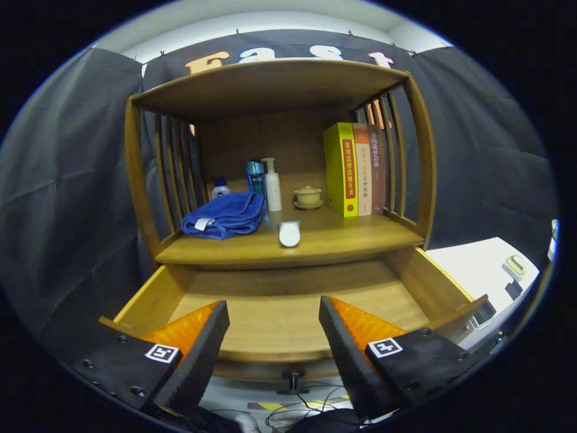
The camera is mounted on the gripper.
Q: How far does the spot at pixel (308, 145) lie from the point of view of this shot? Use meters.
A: Its depth is about 0.61 m.
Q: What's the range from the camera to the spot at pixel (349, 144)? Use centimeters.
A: Looks like 45 cm.
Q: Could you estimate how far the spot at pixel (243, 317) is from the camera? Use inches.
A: 13 in.
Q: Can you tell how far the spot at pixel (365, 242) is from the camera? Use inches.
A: Looks like 14 in.
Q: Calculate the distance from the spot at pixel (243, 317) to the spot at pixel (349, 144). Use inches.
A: 20 in
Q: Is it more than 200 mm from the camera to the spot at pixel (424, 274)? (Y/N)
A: Y
